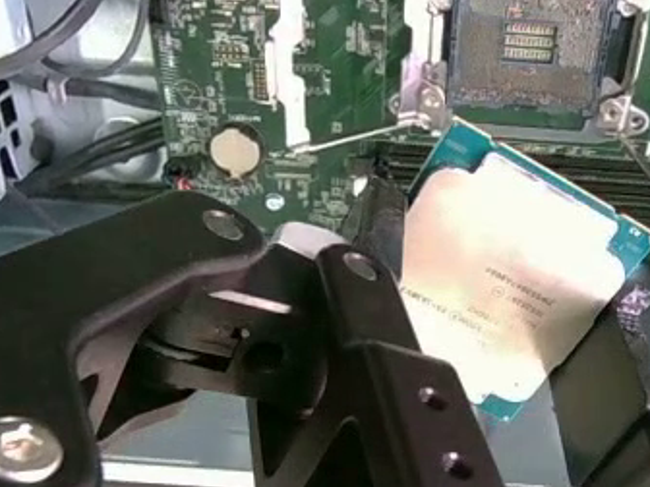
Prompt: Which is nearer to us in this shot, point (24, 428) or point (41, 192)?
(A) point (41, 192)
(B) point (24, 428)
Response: B

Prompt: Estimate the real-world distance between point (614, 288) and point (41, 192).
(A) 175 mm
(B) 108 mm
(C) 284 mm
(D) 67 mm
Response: C

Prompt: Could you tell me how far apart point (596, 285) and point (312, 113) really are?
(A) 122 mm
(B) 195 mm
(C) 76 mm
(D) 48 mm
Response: B

